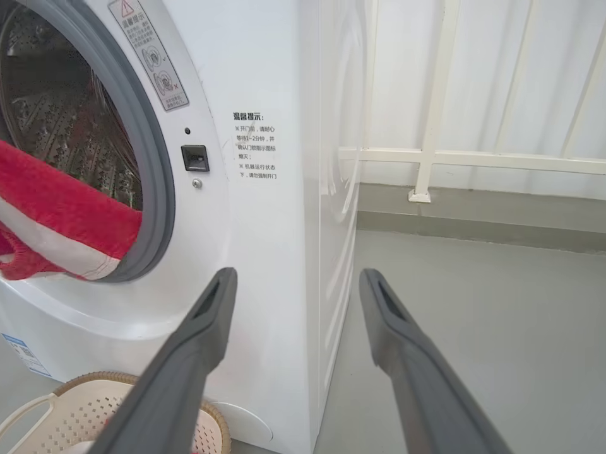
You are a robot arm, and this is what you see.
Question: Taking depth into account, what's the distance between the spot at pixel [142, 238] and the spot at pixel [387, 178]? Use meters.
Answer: Taking depth into account, the spot at pixel [142, 238] and the spot at pixel [387, 178] are 1.098 m apart.

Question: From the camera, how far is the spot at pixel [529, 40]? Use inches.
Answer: Relative to the camera, the spot at pixel [529, 40] sits at a depth of 37.5 in.

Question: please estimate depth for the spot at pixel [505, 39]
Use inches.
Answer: Relative to the camera, the spot at pixel [505, 39] sits at a depth of 38.9 in.

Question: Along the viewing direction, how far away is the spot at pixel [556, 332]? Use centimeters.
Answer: The estimated depth of the spot at pixel [556, 332] from the camera is 70.3 cm.

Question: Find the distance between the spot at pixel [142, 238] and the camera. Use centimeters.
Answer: Seen from the camera, the spot at pixel [142, 238] lies at a depth of 32.6 cm.

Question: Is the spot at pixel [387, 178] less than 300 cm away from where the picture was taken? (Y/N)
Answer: Y

